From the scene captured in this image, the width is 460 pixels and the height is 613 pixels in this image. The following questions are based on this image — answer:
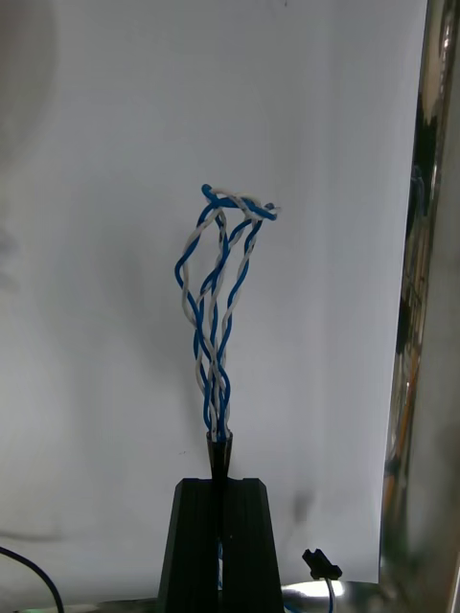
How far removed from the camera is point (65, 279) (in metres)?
0.11

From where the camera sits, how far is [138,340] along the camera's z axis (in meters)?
0.12

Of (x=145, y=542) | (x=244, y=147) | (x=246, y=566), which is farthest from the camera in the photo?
(x=145, y=542)

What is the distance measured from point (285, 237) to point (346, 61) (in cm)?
4.8

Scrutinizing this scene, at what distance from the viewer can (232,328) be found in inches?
4.80

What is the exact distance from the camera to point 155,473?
14.0cm

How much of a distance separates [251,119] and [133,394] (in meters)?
0.09

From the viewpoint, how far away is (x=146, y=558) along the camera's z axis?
0.15 metres

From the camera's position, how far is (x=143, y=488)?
14.3 centimetres

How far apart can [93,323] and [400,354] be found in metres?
0.10

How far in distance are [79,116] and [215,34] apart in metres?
0.04

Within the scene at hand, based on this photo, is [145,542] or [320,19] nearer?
[320,19]

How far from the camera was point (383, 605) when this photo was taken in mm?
157

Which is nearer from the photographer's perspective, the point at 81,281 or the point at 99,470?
the point at 81,281

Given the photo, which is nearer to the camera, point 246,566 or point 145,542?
point 246,566

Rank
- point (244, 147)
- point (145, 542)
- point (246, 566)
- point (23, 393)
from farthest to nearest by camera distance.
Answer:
point (145, 542) > point (23, 393) > point (244, 147) > point (246, 566)

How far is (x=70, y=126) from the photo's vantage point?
0.327 feet

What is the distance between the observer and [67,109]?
98mm

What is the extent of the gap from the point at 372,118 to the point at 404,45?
1.8 centimetres

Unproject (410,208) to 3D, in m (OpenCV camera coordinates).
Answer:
(0.056, -0.029, 0.112)

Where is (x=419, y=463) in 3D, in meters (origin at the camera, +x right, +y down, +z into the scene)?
(0.070, 0.056, 0.133)

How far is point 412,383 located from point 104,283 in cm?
10.8

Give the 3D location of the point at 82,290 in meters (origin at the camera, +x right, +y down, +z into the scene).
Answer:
(-0.042, -0.005, 0.115)
